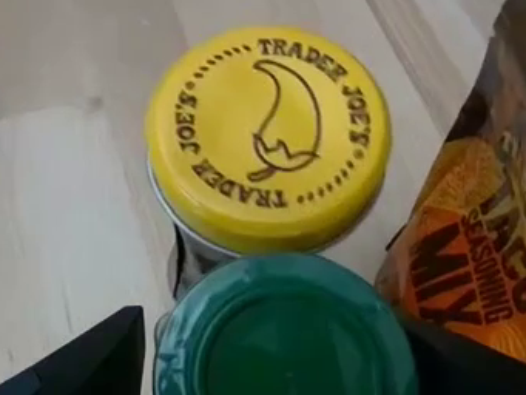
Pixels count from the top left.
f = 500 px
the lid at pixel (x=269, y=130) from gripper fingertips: 4.4 cm.
